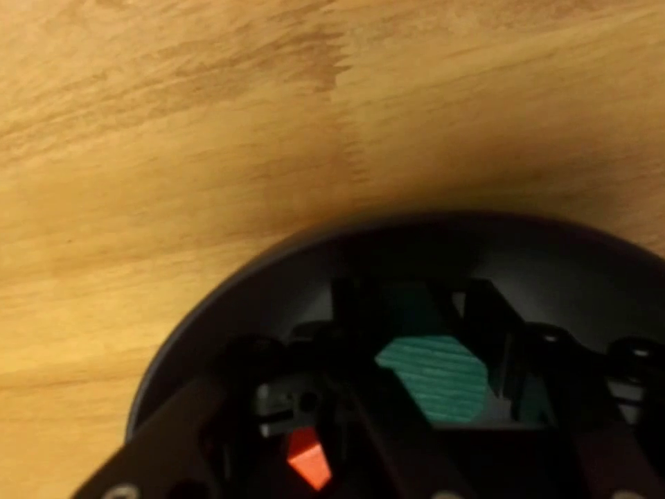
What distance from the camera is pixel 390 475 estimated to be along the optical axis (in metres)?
0.074

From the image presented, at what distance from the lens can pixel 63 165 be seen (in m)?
0.173

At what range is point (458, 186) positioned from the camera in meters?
0.169

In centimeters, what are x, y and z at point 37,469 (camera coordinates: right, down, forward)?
(-13.7, 10.2, 23.1)

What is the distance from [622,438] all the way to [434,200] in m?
0.100

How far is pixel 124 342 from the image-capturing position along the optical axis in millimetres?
200

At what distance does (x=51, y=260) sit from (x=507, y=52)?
17.3cm

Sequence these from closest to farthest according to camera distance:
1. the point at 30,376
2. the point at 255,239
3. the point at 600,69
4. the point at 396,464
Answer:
1. the point at 396,464
2. the point at 600,69
3. the point at 255,239
4. the point at 30,376

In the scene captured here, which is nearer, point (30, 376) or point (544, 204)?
point (544, 204)

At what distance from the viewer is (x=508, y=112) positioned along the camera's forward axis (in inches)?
6.27

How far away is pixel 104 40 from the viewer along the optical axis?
156 millimetres

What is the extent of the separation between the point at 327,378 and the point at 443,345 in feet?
0.154

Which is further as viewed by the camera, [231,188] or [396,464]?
[231,188]

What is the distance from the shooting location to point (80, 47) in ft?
0.517

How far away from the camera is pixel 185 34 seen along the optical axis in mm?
155

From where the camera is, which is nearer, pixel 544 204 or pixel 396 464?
pixel 396 464

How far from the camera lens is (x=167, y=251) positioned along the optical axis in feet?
0.602

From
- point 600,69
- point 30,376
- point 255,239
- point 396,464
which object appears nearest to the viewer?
point 396,464

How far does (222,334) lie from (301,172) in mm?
59

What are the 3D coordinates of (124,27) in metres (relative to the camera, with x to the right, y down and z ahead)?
(-0.064, -0.068, 0.155)

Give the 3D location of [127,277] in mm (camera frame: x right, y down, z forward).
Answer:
(-77, 11, 189)

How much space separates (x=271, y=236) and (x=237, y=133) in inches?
1.47

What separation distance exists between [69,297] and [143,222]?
1.81 inches
